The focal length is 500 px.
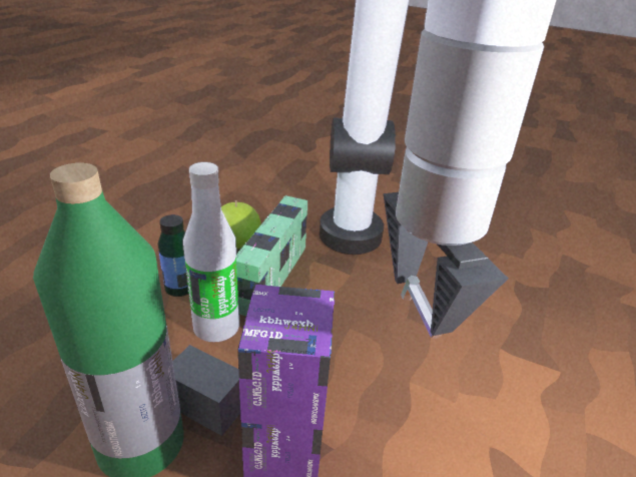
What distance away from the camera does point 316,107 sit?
137.8 cm

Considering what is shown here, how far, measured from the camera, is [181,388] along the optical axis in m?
0.518

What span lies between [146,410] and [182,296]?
0.927 ft

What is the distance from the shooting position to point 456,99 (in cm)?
26.3

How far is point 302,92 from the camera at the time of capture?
1.477 meters

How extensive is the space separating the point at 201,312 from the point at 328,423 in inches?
7.95

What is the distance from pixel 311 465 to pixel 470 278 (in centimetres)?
24.8

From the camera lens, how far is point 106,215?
1.166 feet

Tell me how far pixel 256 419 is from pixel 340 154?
0.423 m

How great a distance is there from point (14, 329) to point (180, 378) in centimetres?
27.4

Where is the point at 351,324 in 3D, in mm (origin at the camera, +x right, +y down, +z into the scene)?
(45, 117, 679)

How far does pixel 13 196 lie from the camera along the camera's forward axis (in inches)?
35.44

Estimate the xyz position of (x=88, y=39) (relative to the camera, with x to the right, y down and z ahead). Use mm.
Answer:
(-838, -726, 1829)

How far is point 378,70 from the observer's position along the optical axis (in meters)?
0.642

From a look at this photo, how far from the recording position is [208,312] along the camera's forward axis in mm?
608

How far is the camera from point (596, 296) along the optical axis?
0.761m

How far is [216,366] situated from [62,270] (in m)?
0.230

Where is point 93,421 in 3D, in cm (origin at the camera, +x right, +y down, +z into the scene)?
(-19.5, 15.9, 43.0)
